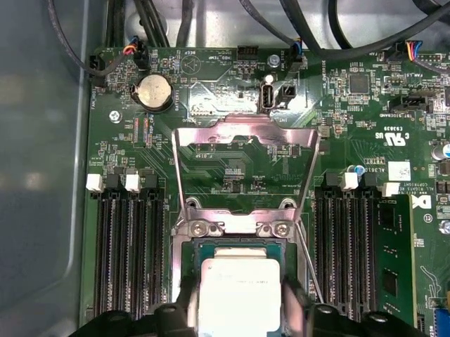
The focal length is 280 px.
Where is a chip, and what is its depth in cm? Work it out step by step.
Position in the image: (358, 81)
Edge pixels: (349, 84), (368, 84)
Apparent size = 368 - 349 = 19 px
True size ≈ 1.1 cm
Distance = focal length × true size / apparent size = 280 × 1.1 / 19 = 16.2 cm
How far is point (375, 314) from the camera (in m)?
0.103
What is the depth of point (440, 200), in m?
0.162
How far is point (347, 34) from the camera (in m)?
0.184
